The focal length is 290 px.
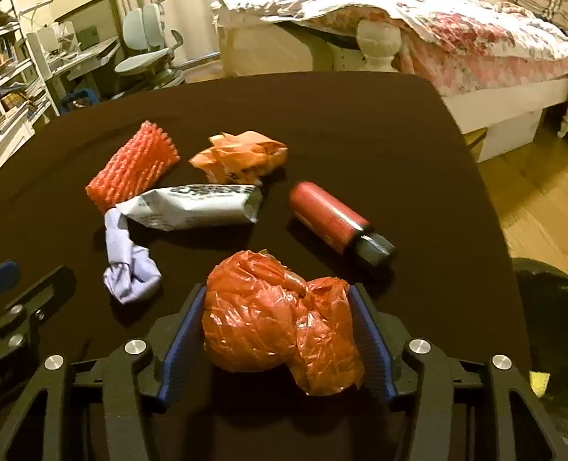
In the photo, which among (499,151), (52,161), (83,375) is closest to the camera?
(83,375)

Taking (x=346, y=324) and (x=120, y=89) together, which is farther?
(x=120, y=89)

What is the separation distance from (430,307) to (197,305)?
0.111 meters

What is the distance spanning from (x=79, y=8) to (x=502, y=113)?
3093 millimetres

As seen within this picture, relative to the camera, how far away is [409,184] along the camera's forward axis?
191 millimetres

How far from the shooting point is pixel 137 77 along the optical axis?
81.67 inches

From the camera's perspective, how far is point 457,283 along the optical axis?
0.452 ft

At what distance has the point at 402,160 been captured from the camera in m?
0.210

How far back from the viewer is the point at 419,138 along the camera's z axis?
226mm

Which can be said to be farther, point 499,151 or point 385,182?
point 499,151

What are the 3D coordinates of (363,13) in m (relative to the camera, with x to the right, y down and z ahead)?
(0.152, -0.405, 0.425)

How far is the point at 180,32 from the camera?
2073 mm

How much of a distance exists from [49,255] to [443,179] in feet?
1.074

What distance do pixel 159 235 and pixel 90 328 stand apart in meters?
0.081

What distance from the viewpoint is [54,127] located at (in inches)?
16.70

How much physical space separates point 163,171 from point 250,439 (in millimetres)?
212

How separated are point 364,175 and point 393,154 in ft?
0.121

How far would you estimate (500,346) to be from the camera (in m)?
0.109

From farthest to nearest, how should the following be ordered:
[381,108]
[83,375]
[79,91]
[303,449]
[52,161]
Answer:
[79,91] > [52,161] > [381,108] > [303,449] > [83,375]

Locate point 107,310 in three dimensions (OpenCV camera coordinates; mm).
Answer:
(-111, 52, 156)

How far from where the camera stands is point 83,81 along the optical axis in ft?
6.054

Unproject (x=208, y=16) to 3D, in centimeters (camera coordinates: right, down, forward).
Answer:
(-68.6, -193.2, 207.0)

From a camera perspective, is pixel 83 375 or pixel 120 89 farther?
pixel 120 89
